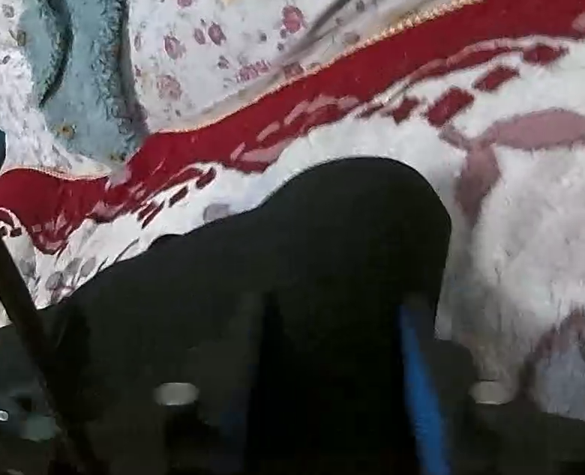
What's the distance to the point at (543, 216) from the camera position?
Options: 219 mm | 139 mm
139 mm
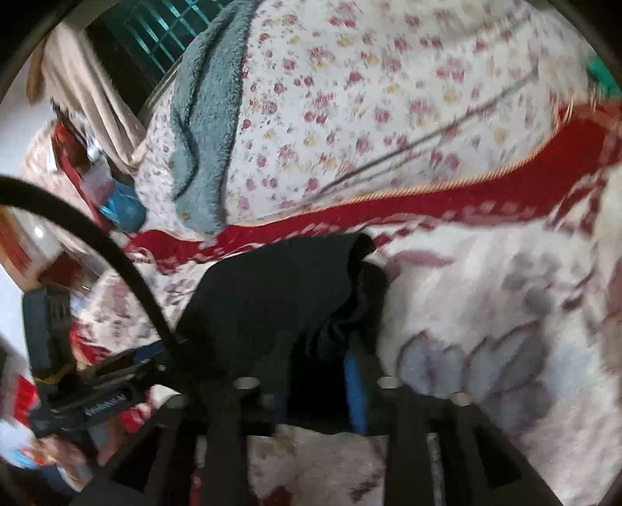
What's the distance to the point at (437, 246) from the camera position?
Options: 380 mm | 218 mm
218 mm
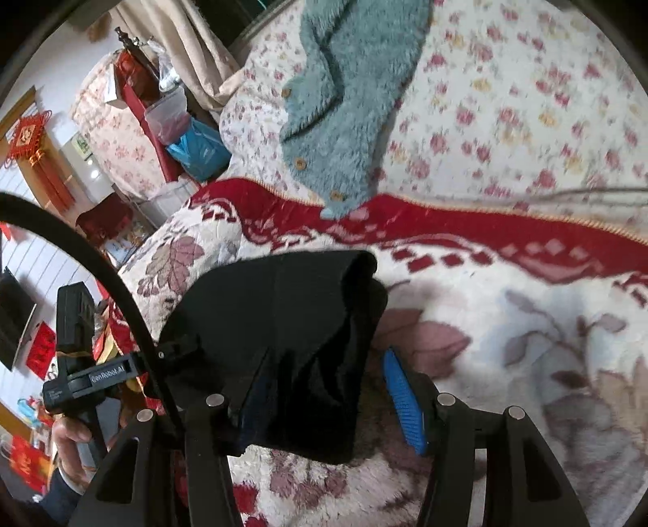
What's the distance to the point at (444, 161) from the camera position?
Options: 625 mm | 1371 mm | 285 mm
285 mm
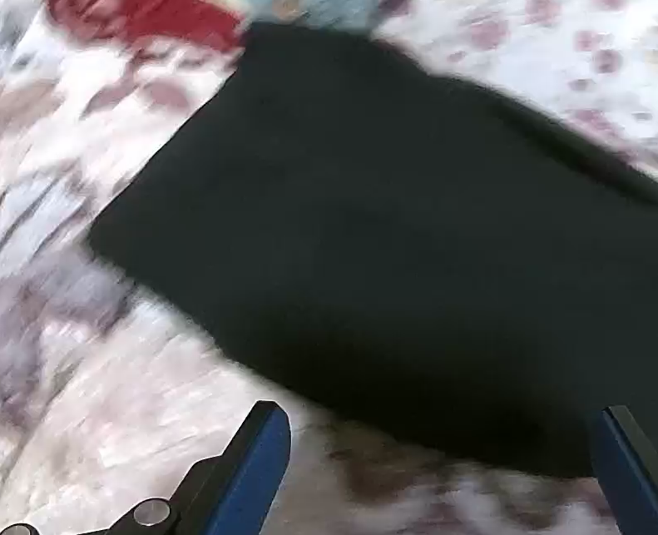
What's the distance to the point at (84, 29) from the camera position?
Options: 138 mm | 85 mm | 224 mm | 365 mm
365 mm
